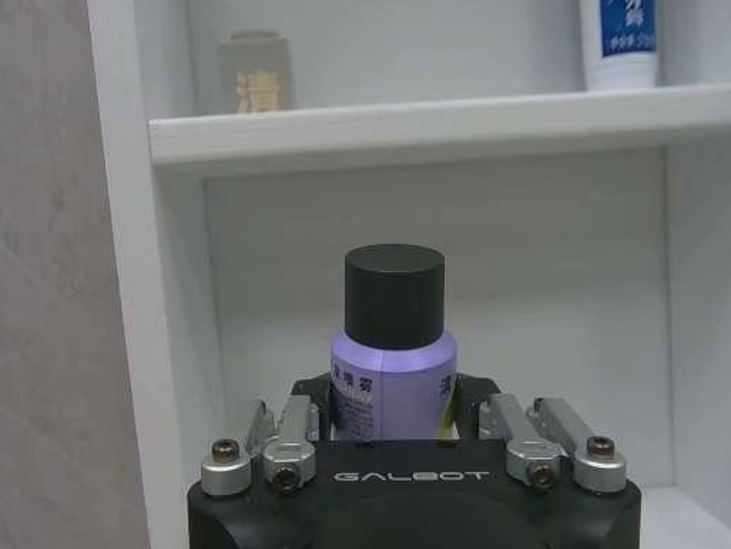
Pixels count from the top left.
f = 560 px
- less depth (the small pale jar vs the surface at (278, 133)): The surface at (278, 133).
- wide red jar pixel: No wide red jar visible.
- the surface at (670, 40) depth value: 0.283 m.
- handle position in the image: Handle not found.
